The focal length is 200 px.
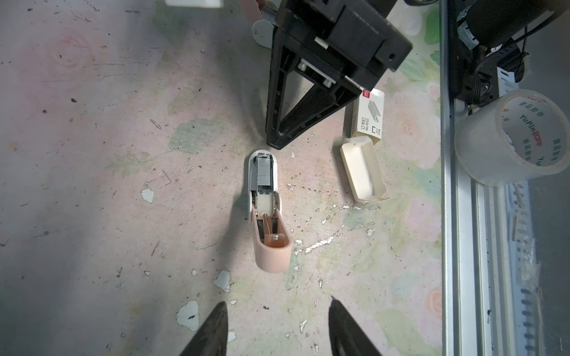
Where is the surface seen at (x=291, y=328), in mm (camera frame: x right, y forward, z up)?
(13, 176, -112)

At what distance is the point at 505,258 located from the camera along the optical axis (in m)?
0.239

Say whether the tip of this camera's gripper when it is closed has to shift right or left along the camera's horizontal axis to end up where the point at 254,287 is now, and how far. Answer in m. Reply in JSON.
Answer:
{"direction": "left", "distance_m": 0.020}

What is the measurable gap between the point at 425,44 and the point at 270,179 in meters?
0.297

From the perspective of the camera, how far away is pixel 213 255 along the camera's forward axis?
0.173 m

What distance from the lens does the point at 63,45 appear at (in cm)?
17.6

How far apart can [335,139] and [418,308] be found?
0.608 feet

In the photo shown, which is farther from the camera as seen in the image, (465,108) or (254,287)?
(465,108)

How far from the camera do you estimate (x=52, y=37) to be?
0.575 feet

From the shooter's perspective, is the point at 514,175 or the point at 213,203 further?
the point at 514,175

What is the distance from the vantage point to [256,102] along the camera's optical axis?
208mm

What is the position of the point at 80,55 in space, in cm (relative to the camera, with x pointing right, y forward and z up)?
(-17.5, 17.8, 11.4)

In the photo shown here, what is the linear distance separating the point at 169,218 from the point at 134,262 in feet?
0.131

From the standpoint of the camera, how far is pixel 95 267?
153mm

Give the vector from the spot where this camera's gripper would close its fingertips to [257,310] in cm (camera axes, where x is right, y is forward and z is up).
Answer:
(-1.6, 7.9, -4.4)

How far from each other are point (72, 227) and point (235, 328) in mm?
148

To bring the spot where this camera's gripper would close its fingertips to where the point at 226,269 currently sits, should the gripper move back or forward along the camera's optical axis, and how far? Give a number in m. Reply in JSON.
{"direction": "forward", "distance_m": 0.079}

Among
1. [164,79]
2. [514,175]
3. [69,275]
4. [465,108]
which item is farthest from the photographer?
[465,108]

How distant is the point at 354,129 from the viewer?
0.215m

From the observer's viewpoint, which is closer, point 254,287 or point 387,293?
point 254,287

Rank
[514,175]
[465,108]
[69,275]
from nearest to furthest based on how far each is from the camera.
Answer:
1. [69,275]
2. [514,175]
3. [465,108]

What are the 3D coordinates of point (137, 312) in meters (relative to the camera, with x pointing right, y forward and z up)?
(-0.108, 0.154, -0.086)

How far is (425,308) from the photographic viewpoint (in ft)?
0.683

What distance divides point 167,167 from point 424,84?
324 millimetres

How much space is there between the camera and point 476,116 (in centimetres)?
24.2

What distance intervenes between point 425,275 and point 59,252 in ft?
1.090

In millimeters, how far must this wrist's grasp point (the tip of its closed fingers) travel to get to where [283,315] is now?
97
